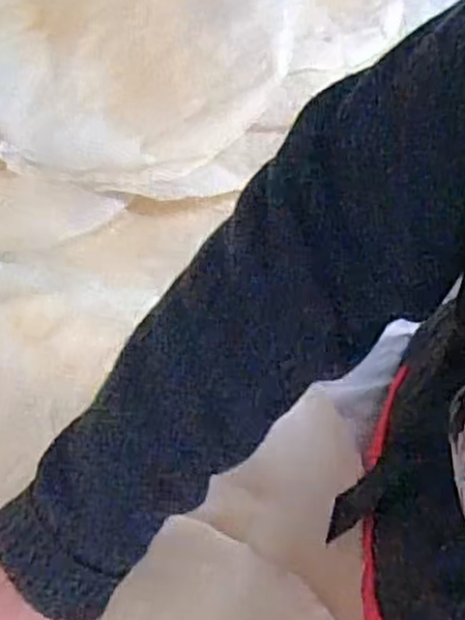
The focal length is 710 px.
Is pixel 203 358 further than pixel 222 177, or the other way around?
pixel 222 177

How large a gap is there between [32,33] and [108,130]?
0.483ft

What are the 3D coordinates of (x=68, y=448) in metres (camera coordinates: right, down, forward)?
(-0.083, 0.069, 0.360)

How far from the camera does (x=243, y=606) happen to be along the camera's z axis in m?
0.476

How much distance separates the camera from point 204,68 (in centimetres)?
69.3

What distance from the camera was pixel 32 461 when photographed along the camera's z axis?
496 millimetres

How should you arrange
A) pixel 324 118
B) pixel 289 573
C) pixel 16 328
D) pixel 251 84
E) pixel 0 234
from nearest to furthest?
pixel 324 118, pixel 289 573, pixel 16 328, pixel 0 234, pixel 251 84

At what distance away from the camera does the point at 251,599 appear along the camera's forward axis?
0.478 metres

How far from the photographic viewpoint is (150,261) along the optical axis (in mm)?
638

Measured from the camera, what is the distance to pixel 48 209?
2.088 ft

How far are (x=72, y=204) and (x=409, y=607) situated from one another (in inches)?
16.91

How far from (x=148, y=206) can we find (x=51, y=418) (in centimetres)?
23.3

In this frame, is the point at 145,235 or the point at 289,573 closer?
the point at 289,573

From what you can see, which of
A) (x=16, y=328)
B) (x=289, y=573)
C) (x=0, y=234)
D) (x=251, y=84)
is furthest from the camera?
(x=251, y=84)

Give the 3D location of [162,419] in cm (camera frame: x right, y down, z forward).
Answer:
(-3.5, 5.3, 35.5)

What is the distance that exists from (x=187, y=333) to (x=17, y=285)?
0.280 metres

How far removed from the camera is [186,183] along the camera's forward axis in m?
0.662

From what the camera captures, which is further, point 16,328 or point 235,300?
point 16,328

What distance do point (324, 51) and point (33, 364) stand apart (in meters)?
0.449

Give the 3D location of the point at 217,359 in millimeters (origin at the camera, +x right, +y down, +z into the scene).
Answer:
(-8, 23, 348)

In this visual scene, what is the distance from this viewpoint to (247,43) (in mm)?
716

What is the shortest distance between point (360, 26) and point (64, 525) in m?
0.649

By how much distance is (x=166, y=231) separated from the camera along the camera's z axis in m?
0.652
